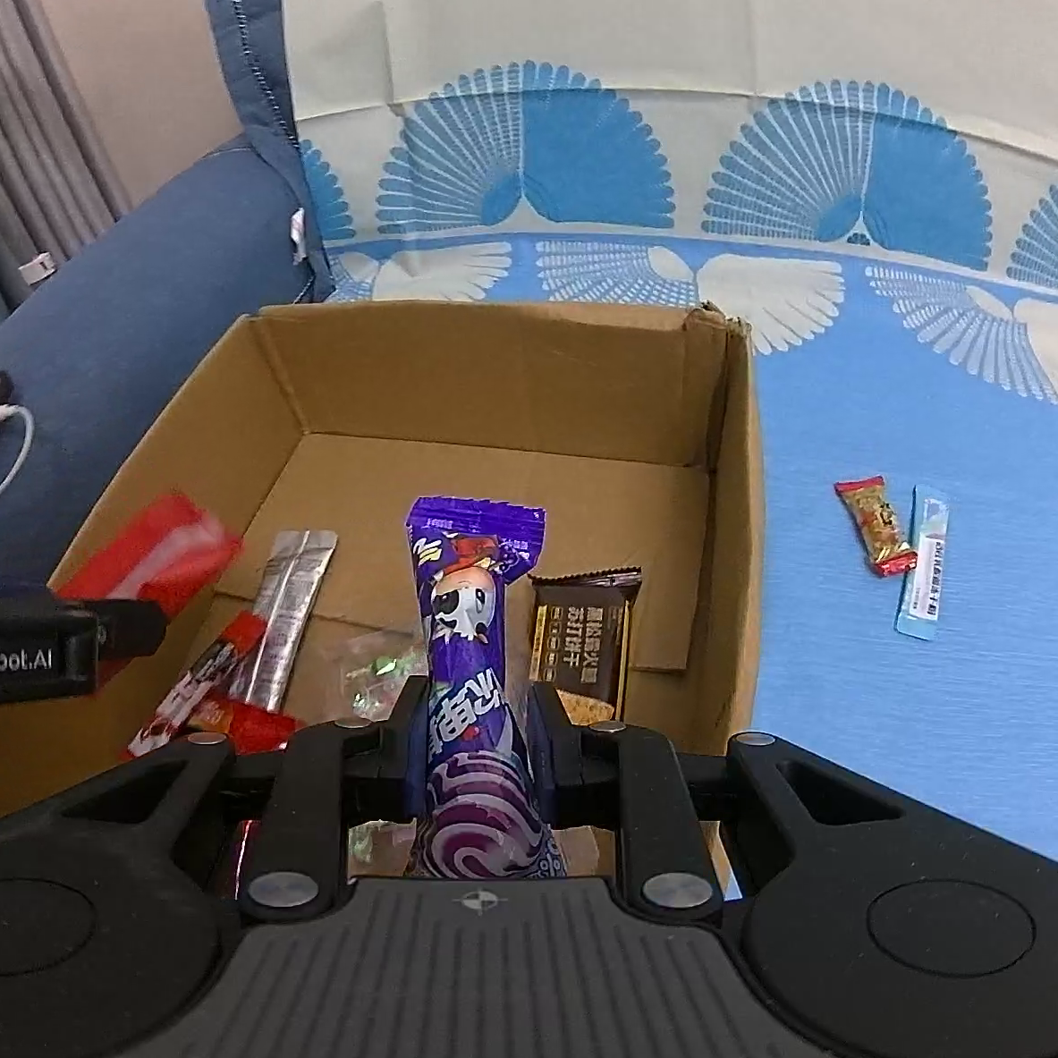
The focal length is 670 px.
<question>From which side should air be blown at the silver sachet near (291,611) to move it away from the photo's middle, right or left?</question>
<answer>right</answer>
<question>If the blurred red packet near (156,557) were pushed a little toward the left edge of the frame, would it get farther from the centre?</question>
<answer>yes</answer>
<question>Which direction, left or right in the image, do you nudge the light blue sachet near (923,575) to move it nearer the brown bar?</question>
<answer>left</answer>
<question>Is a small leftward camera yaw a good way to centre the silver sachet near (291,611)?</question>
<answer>yes</answer>
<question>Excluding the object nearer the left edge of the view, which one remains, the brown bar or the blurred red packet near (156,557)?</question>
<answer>the brown bar</answer>
